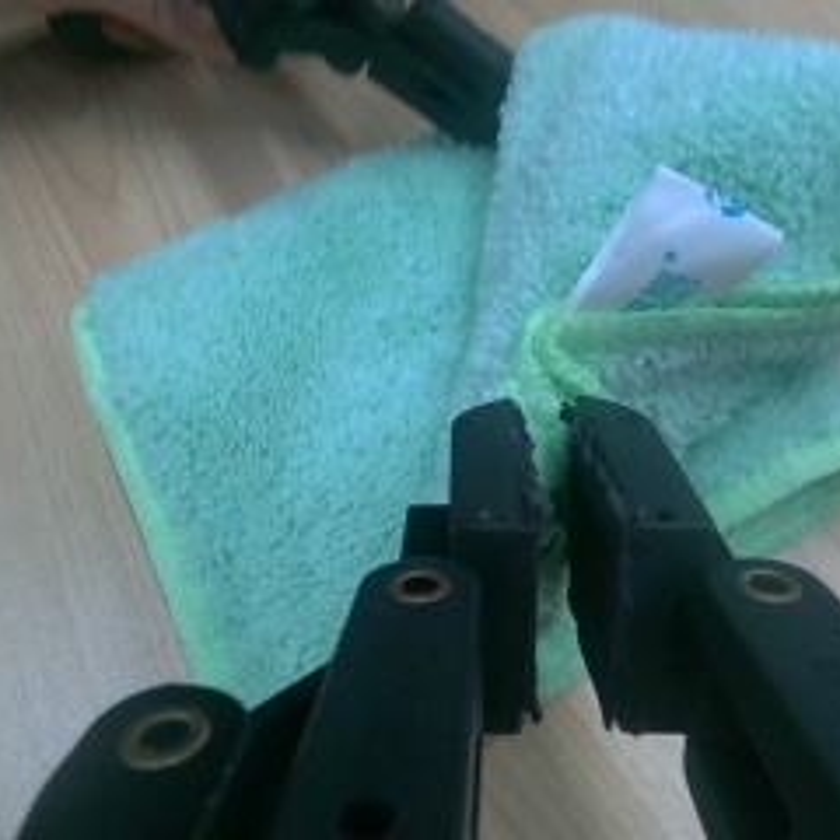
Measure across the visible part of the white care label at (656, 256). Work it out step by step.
Actual size ~ 1.6 cm
Opposite edges: (614, 230), (715, 293)
Size in pixels = sqrt((715 - 614)**2 + (293 - 230)**2) = 119 px
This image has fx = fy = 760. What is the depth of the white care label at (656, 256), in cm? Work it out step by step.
Depth = focal length * actual size / size in pixels = 760 * 1.6 / 119 = 10.2 cm
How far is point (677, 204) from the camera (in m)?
0.094
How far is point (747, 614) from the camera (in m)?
0.064
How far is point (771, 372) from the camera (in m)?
0.116
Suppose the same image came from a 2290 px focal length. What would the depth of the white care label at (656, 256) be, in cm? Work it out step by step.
Depth = focal length * actual size / size in pixels = 2290 * 1.6 / 119 = 30.8 cm
